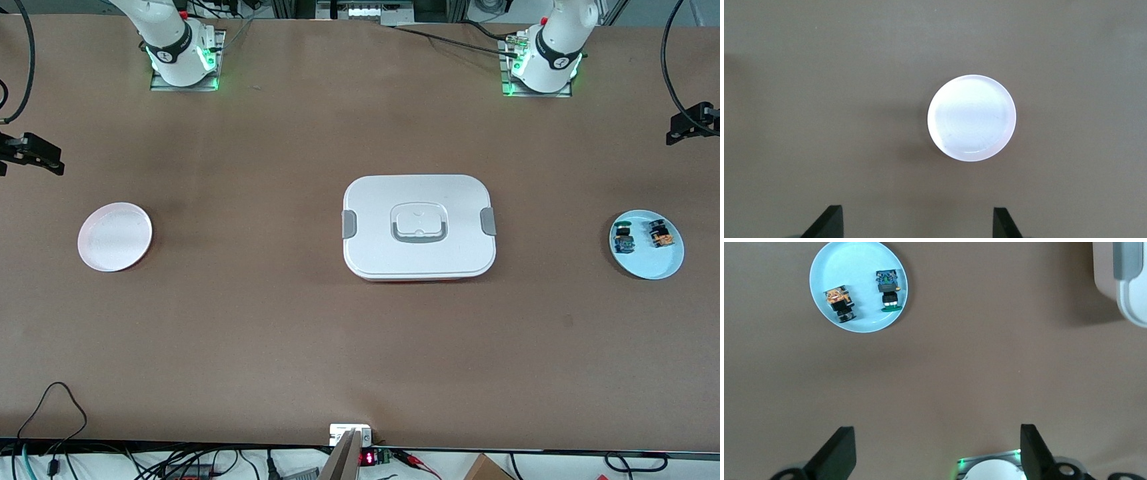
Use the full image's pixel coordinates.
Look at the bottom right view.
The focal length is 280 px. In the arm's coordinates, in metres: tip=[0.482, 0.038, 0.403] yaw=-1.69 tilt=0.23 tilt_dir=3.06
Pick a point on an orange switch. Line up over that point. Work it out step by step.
Orange switch: at (839, 303)
Spot straight below the gripper: (949, 291)
Offset right in the picture ≈ -0.208 m
Offset up in the picture ≈ -0.011 m
Picture right, in the arm's axes = (cos(yaw), sin(yaw)) = (cos(-1.69), sin(-1.69)) = (-0.119, -0.993)
Picture up, in the arm's axes = (-sin(yaw), cos(yaw)) = (0.993, -0.119)
Move = offset right * picture right + offset up * picture up = -0.208 * (-0.119, -0.993) + (-0.011) * (0.993, -0.119) = (0.014, 0.208) m
Goal = tip + move = (0.482, 0.038) + (0.014, 0.208) = (0.496, 0.246) m
Length of the move = sqrt(0.014^2 + 0.208^2) = 0.208 m
Already lined up (within 0.02 m)? 0.208 >= 0.02, so no
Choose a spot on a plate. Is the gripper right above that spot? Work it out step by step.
Plate: at (857, 263)
Spot straight below the gripper: (949, 291)
Offset right in the picture ≈ -0.172 m
Offset up in the picture ≈ 0.059 m
Picture right, in the arm's axes = (cos(yaw), sin(yaw)) = (cos(-1.69), sin(-1.69)) = (-0.119, -0.993)
Picture up, in the arm's axes = (-sin(yaw), cos(yaw)) = (0.993, -0.119)
Move = offset right * picture right + offset up * picture up = -0.172 * (-0.119, -0.993) + 0.059 * (0.993, -0.119) = (0.079, 0.164) m
Goal = tip + move = (0.482, 0.038) + (0.079, 0.164) = (0.561, 0.202) m
Length of the move = sqrt(0.079^2 + 0.164^2) = 0.182 m
Lined up (within 0.02 m)? 0.182 >= 0.02, so no
